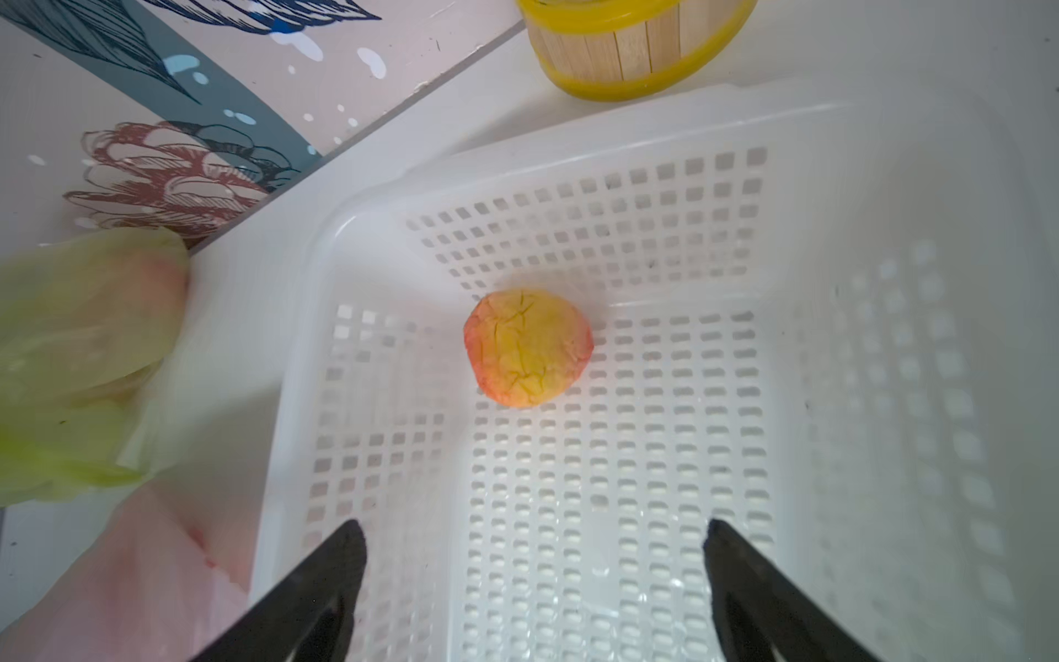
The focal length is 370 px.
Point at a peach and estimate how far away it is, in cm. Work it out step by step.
Pixel: (527, 347)
Endpoints: (470, 363), (589, 324)
Apparent span = sqrt((589 - 470)^2 + (363 - 324)^2) = 125 px
True span: about 6.7 cm
Depth = focal length * true span / apparent span = 370 * 6.7 / 125 = 19.8 cm
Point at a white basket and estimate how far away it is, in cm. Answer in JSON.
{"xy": [326, 248], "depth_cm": 19.4}
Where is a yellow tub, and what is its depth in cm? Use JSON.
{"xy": [630, 52], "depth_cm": 22.1}
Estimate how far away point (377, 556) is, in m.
0.206
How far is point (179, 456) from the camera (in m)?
0.376
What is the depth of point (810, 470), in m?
0.171
